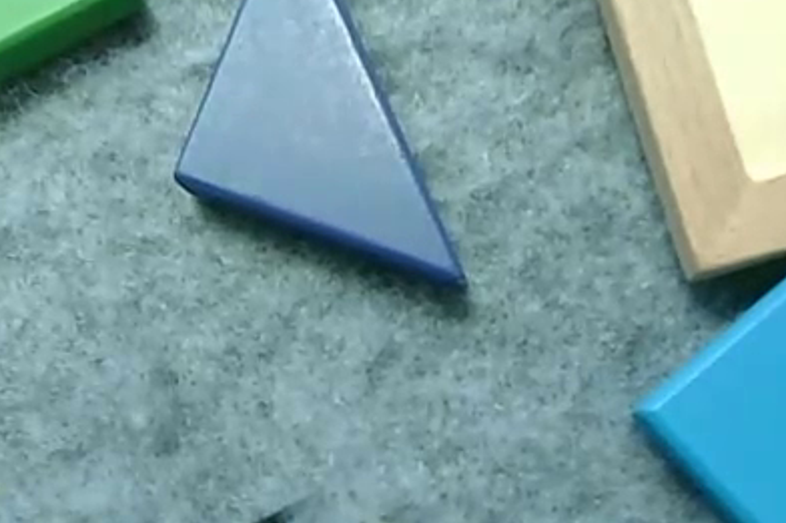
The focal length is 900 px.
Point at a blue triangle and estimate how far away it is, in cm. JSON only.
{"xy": [293, 145], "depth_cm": 13.1}
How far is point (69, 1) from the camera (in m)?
0.140
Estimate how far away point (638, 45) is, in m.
0.125
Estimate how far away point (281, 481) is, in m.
0.136
